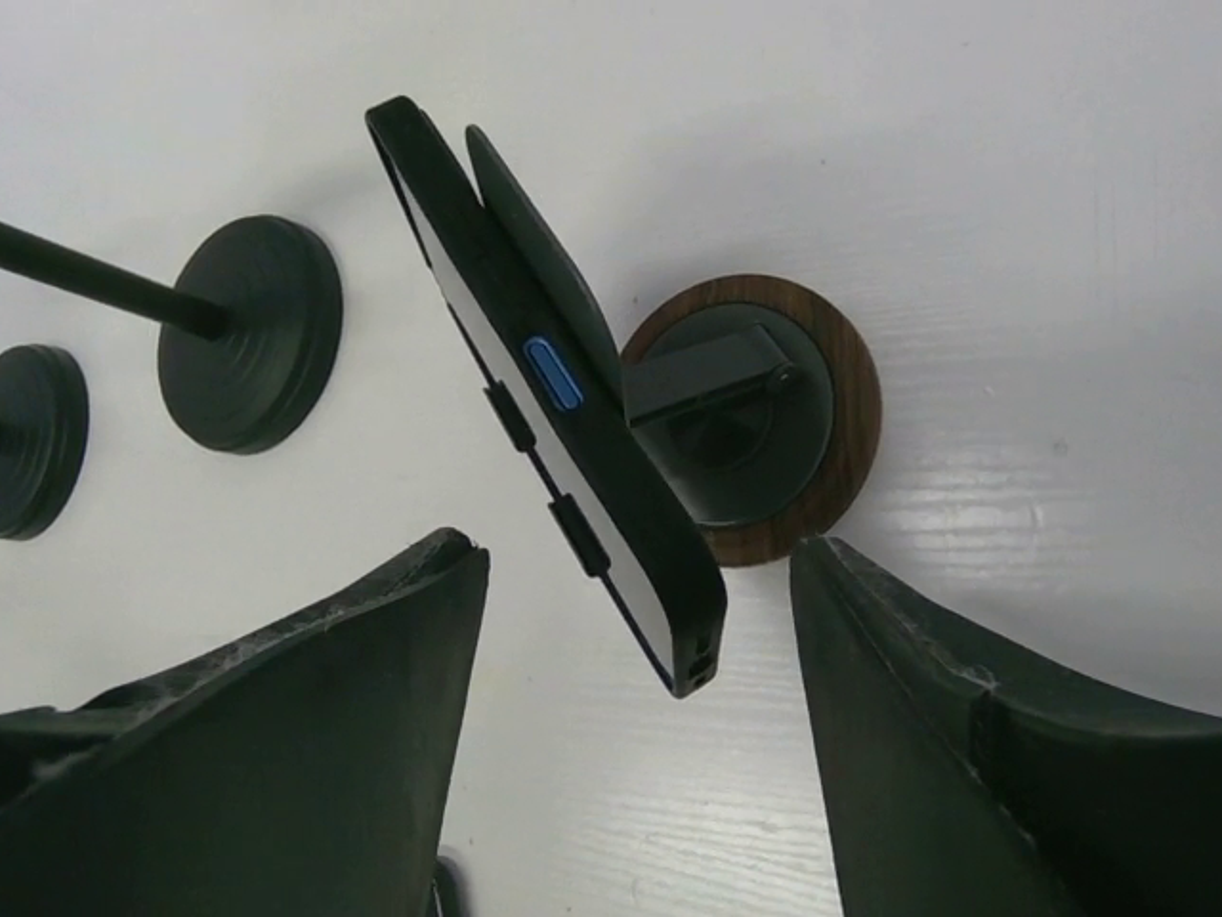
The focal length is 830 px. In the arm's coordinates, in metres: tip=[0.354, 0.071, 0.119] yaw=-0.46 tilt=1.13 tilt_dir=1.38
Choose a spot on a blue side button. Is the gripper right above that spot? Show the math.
Blue side button: pixel (556, 377)
Spot straight below the gripper: (635, 555)
Error right in the picture: about -0.013 m
Error up in the picture: about 0.033 m
Picture right, in the arm's axes = (cos(yaw), sin(yaw)) = (cos(-0.46), sin(-0.46)) = (0.896, -0.444)
Picture up, in the arm's axes = (-sin(yaw), cos(yaw)) = (0.444, 0.896)
Move = error right * picture right + error up * picture up = -0.013 * (0.896, -0.444) + 0.033 * (0.444, 0.896) = (0.003, 0.035) m
Goal = tip + move = (0.354, 0.071) + (0.003, 0.035) = (0.357, 0.106) m
Length of the move = sqrt(0.003^2 + 0.035^2) = 0.035 m
Lined up (within 0.02 m)? 0.035 >= 0.02, so no
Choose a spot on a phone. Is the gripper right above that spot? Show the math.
Phone: pixel (516, 295)
Spot straight below the gripper: (635, 555)
Error right in the picture: about -0.024 m
Error up in the picture: about 0.052 m
Picture right, in the arm's axes = (cos(yaw), sin(yaw)) = (cos(-0.46), sin(-0.46)) = (0.896, -0.444)
Picture up, in the arm's axes = (-sin(yaw), cos(yaw)) = (0.444, 0.896)
Move = error right * picture right + error up * picture up = -0.024 * (0.896, -0.444) + 0.052 * (0.444, 0.896) = (0.002, 0.057) m
Goal = tip + move = (0.354, 0.071) + (0.002, 0.057) = (0.356, 0.128) m
Length of the move = sqrt(0.002^2 + 0.057^2) = 0.057 m
Lined up (within 0.02 m)? 0.057 >= 0.02, so no
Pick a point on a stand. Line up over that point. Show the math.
Stand: pixel (247, 314)
Spot straight below the gripper: (635, 555)
Error right in the picture: about -0.252 m
Error up in the picture: about 0.119 m
Picture right, in the arm's axes = (cos(yaw), sin(yaw)) = (cos(-0.46), sin(-0.46)) = (0.896, -0.444)
Picture up, in the arm's axes = (-sin(yaw), cos(yaw)) = (0.444, 0.896)
Move = error right * picture right + error up * picture up = -0.252 * (0.896, -0.444) + 0.119 * (0.444, 0.896) = (-0.173, 0.219) m
Goal = tip + move = (0.354, 0.071) + (-0.173, 0.219) = (0.181, 0.290) m
Length of the move = sqrt((-0.173)^2 + 0.219^2) = 0.279 m
Lined up already (within 0.02 m)? 0.279 >= 0.02, so no
